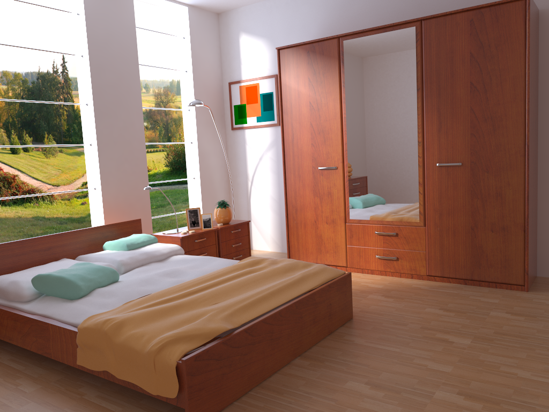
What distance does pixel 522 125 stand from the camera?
3211 millimetres

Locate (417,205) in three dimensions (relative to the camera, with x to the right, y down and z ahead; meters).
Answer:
(1.11, 0.00, 3.69)

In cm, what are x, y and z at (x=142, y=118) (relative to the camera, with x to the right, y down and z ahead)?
(-121, -81, 437)

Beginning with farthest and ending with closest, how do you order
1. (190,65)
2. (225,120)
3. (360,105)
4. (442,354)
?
1. (225,120)
2. (190,65)
3. (360,105)
4. (442,354)

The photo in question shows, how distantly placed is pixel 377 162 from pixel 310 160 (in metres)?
0.63

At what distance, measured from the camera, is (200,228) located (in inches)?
164

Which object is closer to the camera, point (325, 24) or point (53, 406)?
point (53, 406)

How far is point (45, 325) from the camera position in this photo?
7.81 ft

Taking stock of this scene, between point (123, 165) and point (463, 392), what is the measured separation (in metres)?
3.27

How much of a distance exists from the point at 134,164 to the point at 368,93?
215 cm

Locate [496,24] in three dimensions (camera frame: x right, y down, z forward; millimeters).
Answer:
(1509, -1232, 3229)

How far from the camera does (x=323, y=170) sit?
163 inches

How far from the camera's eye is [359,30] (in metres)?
3.78

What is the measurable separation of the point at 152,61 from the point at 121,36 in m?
2.42

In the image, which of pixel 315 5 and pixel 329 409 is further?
pixel 315 5

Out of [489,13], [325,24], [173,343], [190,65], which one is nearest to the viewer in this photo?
[173,343]

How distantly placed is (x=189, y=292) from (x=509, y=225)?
7.45ft

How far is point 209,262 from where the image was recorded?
3418 millimetres

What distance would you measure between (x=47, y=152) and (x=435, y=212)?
4533 mm

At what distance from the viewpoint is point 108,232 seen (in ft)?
12.5

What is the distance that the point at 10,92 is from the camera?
5403mm

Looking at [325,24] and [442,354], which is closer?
[442,354]

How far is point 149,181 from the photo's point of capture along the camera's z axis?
6.59 meters
